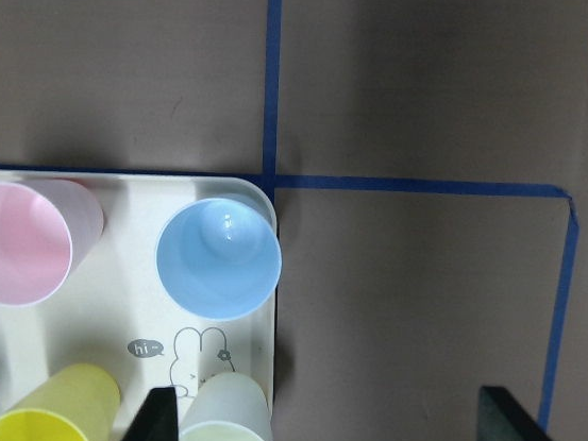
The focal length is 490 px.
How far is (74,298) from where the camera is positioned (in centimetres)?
35.2

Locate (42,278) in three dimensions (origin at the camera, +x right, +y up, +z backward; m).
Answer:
(-0.163, -0.038, -0.319)

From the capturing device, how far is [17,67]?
0.320 meters

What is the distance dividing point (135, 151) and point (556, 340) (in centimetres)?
34.0

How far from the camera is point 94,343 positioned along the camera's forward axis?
360 mm

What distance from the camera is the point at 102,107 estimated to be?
1.071 ft

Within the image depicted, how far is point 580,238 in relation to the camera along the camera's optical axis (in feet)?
1.169

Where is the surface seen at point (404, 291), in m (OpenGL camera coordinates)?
(0.081, -0.052, -0.360)

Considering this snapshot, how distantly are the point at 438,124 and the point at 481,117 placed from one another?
1.16 inches

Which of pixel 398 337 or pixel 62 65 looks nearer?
pixel 62 65

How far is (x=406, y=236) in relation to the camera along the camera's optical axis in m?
0.350

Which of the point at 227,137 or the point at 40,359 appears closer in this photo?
the point at 227,137

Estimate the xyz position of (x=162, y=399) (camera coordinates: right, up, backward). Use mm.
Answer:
(-36, -49, -136)

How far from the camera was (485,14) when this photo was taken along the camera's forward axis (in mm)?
321

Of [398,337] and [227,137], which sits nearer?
[227,137]

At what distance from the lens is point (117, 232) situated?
1.123 ft

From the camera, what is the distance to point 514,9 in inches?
12.61

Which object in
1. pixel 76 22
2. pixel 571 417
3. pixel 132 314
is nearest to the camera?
pixel 76 22

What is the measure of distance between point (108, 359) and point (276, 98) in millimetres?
227

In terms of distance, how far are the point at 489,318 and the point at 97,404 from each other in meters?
0.288

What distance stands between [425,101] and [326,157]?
7.6 centimetres

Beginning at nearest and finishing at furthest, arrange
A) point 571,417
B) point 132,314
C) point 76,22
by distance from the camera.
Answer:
point 76,22, point 132,314, point 571,417

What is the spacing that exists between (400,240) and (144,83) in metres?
0.206
